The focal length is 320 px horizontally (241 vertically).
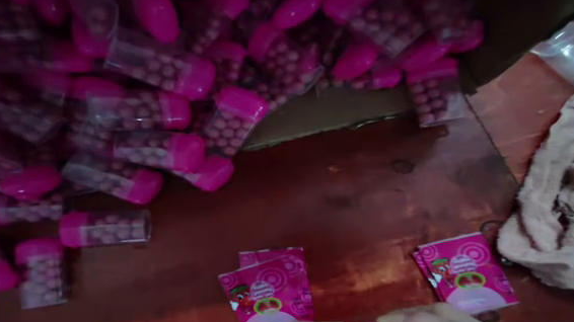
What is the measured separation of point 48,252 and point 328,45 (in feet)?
1.024

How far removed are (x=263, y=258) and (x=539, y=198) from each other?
0.213 metres

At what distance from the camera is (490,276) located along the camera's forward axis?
22.3 centimetres

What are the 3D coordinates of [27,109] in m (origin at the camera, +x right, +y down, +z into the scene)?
(-0.183, -0.047, 0.227)

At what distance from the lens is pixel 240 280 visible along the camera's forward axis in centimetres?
23.0

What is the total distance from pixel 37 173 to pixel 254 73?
0.202 m

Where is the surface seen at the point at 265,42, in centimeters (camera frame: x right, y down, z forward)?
(-1.7, -11.7, 26.1)

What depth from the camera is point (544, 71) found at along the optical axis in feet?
0.956

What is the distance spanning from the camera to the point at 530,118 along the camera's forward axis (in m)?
0.277

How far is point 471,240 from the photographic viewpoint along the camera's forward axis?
237 mm

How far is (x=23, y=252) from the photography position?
0.236 meters

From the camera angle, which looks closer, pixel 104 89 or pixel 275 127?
pixel 104 89

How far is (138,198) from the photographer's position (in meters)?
0.249

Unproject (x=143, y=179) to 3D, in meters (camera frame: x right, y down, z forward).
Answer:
(-0.116, 0.020, 0.254)

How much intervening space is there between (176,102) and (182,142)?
1.59 inches

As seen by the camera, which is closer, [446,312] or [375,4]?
[446,312]

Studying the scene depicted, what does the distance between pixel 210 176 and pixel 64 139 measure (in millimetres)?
120

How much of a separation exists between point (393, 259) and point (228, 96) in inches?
8.03

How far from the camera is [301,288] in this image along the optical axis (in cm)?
22.6

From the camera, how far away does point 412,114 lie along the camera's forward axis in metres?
0.278

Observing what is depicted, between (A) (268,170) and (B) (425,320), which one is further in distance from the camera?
(A) (268,170)
